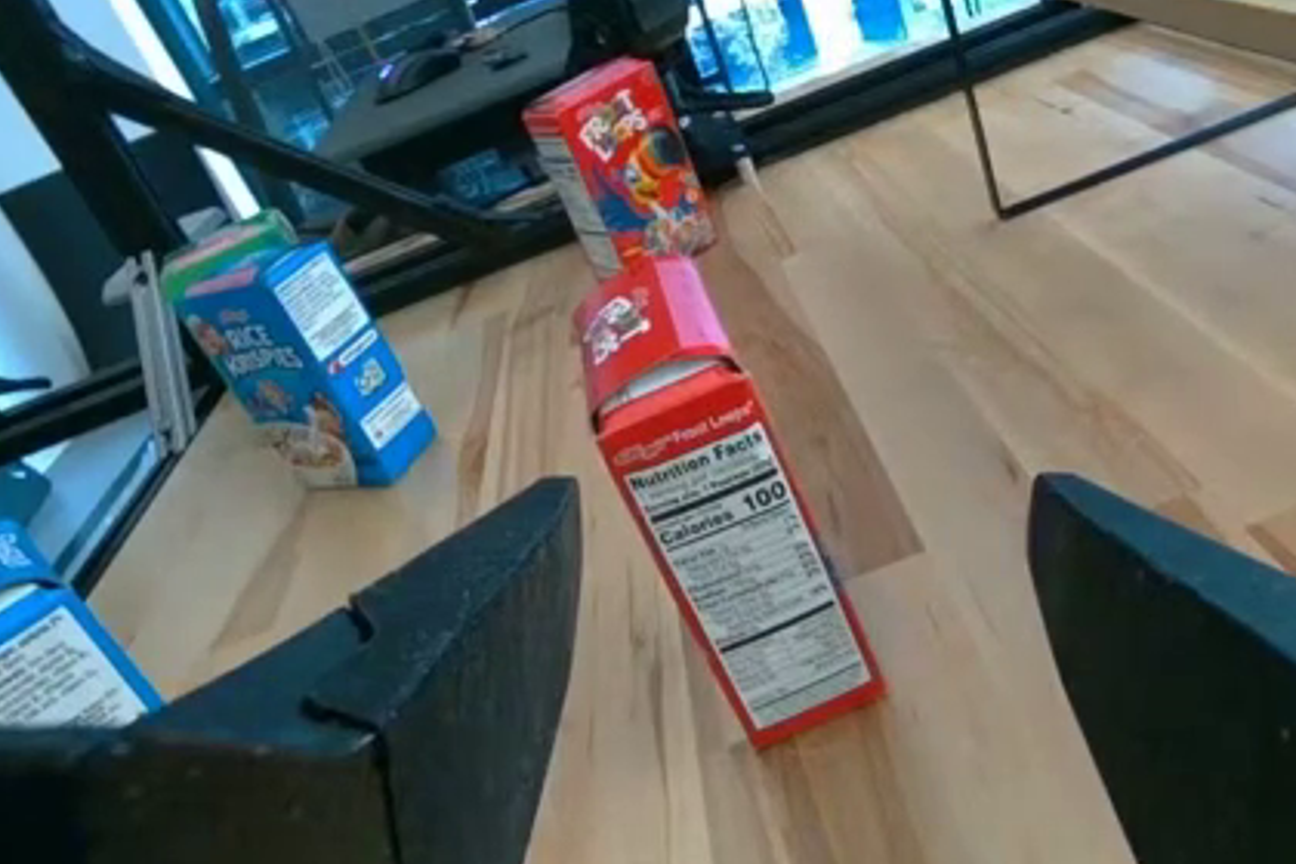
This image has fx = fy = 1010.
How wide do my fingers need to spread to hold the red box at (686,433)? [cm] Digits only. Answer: 3.9
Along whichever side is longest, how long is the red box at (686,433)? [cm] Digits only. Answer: 13.9
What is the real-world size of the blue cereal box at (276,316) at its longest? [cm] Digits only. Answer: 12.9
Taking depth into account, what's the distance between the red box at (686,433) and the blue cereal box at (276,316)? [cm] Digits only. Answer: 30.9
